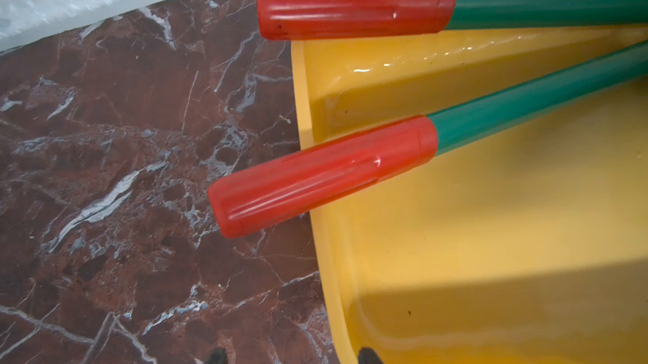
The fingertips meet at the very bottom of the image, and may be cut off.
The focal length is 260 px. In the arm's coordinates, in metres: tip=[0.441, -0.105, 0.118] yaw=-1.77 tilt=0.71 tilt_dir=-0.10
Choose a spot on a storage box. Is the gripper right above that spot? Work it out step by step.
Storage box: pixel (301, 82)
Going straight down, the gripper lands at: (305, 320)
Gap right in the picture ≈ 0.003 m
Gap up in the picture ≈ 0.132 m
Picture right, in the arm's axes = (cos(yaw), sin(yaw)) = (cos(-1.77), sin(-1.77)) = (-0.198, -0.980)
Picture up, in the arm's axes = (-sin(yaw), cos(yaw)) = (0.980, -0.198)
Move = gap right × picture right + gap up × picture up = 0.003 × (-0.198, -0.980) + 0.132 × (0.980, -0.198) = (0.129, -0.029) m
New position = tip + move = (0.441, -0.105) + (0.129, -0.029) = (0.570, -0.134) m
Length of the move = √(0.129² + (-0.029)²) = 0.132 m
Lined up (within 0.02 m)? 0.132 ≥ 0.02, so no
